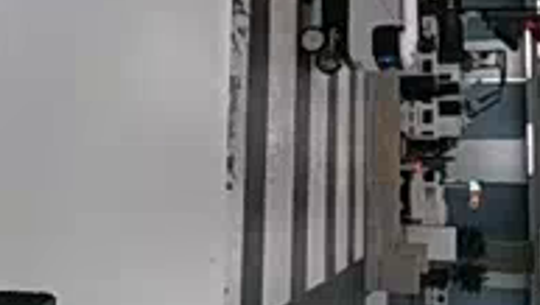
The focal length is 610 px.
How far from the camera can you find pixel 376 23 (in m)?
3.68

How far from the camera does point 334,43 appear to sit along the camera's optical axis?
150.33 inches

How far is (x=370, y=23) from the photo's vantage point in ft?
12.10

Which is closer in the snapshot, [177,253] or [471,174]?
[177,253]

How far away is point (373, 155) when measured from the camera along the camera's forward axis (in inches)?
277.63

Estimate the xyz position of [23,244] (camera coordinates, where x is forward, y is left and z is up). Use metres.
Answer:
(0.347, 0.139, -0.052)

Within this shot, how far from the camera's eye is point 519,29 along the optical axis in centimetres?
626.1

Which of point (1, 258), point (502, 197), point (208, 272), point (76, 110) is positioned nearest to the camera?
point (1, 258)

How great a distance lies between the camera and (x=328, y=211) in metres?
4.69

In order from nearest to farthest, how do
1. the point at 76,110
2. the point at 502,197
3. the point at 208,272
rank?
the point at 76,110 → the point at 208,272 → the point at 502,197

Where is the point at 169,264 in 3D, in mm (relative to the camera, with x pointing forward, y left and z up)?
(514, 84, -93)

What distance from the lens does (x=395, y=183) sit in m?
7.63

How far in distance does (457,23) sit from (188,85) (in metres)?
9.24

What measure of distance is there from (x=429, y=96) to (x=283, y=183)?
6161 millimetres

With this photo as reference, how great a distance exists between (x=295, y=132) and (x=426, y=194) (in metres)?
6.12

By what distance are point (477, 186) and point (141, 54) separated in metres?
12.99

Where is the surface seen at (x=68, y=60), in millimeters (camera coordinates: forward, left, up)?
(384, 128, 59)

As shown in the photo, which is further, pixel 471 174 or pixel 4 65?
pixel 471 174

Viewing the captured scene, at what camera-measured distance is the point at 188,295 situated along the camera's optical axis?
551 mm

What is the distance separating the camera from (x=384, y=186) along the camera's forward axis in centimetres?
727.8

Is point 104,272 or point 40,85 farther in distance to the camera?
point 104,272

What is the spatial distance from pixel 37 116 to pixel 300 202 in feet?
11.67

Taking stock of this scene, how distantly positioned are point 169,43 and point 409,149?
31.555 feet
